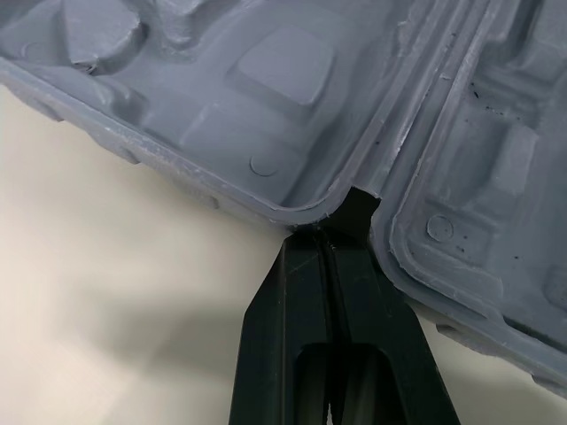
So how far away from us is the spot at (529, 231) in this picture? No need to be exact.
=> The camera is 4 inches from the spot at (529, 231).
From where this photo was taken, how far away is the spot at (479, 36)? No need to be exact.
=> The spot at (479, 36) sits about 4 inches away.
Camera distance of the spot at (309, 40)? No need to be exact.
=> 5 inches from the camera.
Can you estimate how far the spot at (327, 283) is from the spot at (309, 40)? No need to be exact.
=> Estimated: 3 inches.
Does the spot at (113, 394) fall at a range of less than 2 inches from the camera? Answer yes or no.
=> No
Report the depth value at the spot at (327, 283). No need to be exact.
=> 3 inches from the camera.
